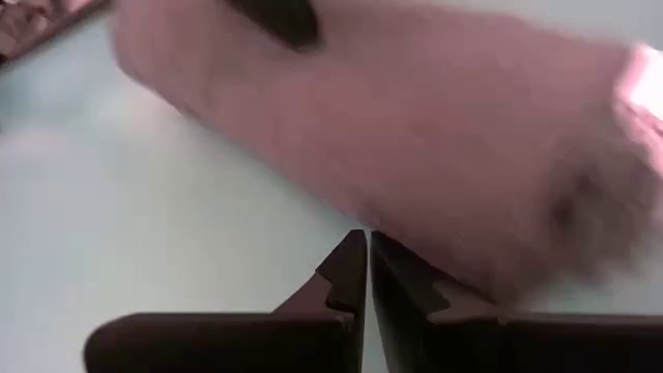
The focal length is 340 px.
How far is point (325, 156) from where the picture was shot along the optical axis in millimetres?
129

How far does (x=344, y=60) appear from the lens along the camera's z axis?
0.439 ft

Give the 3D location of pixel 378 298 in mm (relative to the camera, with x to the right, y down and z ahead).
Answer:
(12, 29, 88)

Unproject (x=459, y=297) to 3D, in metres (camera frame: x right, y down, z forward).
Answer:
(0.024, 0.021, 0.063)

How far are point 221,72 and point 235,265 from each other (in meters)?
0.093

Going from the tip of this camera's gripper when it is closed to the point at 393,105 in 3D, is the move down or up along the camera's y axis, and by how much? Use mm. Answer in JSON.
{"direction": "up", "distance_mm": 49}

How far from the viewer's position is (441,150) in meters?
0.112

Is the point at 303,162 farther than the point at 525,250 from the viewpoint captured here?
Yes

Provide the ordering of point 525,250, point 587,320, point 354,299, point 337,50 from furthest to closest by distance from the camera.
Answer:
point 337,50 → point 525,250 → point 354,299 → point 587,320

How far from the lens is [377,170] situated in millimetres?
118

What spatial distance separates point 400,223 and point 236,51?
10.7 cm

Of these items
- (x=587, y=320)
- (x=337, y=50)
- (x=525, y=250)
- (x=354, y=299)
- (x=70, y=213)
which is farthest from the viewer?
(x=70, y=213)

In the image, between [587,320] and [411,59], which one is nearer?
[587,320]

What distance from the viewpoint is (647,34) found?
13.7cm

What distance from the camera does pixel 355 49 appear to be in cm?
13.4

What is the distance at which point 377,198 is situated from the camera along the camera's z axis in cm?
11.6

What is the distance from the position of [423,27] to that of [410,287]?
0.351 feet

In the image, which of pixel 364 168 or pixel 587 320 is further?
pixel 364 168

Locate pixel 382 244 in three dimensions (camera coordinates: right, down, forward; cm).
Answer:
(1.4, 1.5, 9.2)

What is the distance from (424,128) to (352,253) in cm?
5.5

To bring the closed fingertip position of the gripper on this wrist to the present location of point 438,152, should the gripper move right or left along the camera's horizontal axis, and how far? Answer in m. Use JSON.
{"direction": "right", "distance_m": 0.025}

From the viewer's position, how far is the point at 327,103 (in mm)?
132

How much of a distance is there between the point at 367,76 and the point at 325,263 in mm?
81

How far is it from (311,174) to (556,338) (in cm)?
10.8

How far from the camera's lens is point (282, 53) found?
144 mm

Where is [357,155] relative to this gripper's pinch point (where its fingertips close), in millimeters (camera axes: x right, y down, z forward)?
(-1, -30, 13)

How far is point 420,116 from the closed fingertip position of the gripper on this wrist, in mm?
49
